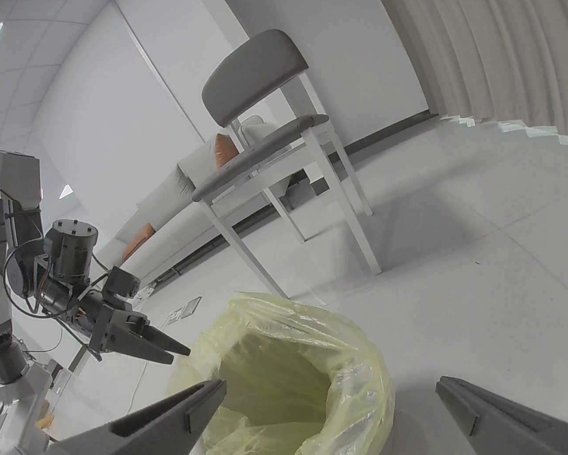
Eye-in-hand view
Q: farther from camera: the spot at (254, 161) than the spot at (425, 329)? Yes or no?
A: Yes.
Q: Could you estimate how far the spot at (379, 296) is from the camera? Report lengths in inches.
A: I'd say 20.5 inches.
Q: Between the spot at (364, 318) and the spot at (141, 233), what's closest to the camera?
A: The closer one is the spot at (364, 318).
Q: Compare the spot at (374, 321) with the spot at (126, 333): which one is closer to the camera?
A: The spot at (126, 333) is closer to the camera.
